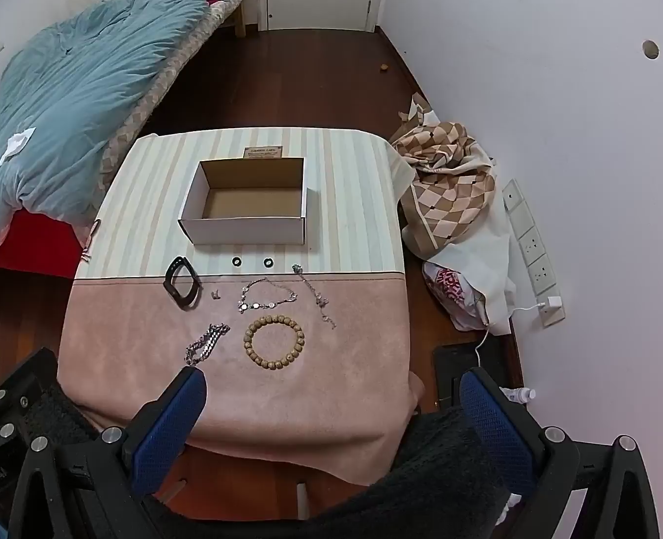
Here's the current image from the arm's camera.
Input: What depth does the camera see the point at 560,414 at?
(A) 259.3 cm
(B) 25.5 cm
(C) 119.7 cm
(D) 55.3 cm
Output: D
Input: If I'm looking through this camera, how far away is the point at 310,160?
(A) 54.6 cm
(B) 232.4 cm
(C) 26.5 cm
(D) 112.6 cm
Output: A
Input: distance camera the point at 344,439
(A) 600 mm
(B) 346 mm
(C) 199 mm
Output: B
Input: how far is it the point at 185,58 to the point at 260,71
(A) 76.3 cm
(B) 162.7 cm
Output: A
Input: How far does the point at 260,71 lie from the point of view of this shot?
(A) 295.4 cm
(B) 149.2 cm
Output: B
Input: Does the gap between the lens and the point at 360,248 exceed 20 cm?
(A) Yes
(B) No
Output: A
